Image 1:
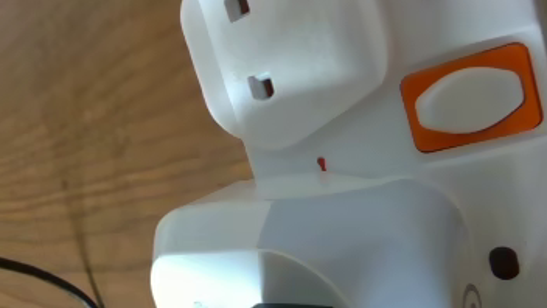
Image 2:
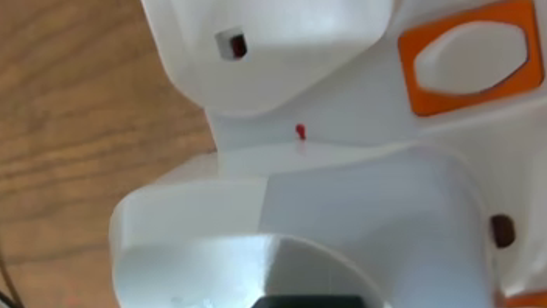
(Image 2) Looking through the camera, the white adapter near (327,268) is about 6.9 centimeters away.
